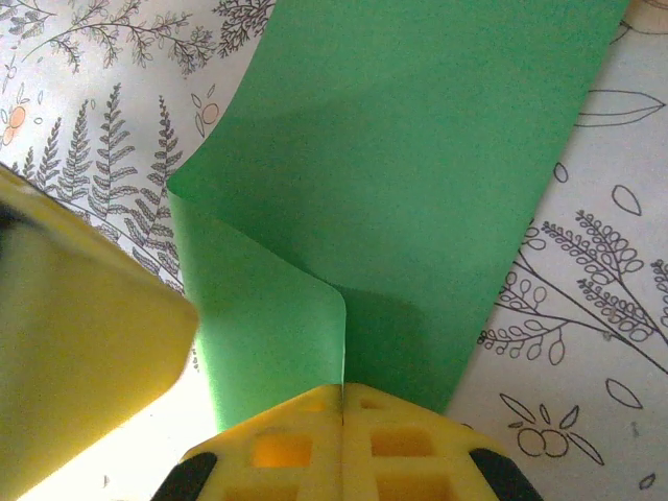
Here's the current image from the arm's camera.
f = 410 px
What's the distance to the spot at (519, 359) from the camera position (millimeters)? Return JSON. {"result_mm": 83}
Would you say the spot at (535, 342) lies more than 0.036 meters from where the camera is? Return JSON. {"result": true}
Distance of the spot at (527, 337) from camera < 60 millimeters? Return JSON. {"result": false}
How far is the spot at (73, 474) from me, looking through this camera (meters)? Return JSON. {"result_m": 0.132}
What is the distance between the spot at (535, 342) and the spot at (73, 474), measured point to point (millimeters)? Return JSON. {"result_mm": 147}
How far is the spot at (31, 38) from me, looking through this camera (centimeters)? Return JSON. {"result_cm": 20.2}
